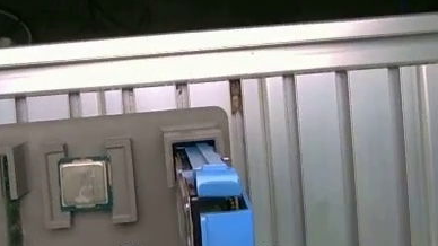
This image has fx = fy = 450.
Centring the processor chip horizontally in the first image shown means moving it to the right.
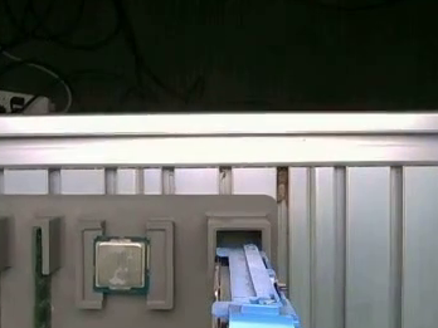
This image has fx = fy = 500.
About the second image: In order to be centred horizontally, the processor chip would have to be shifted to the right.
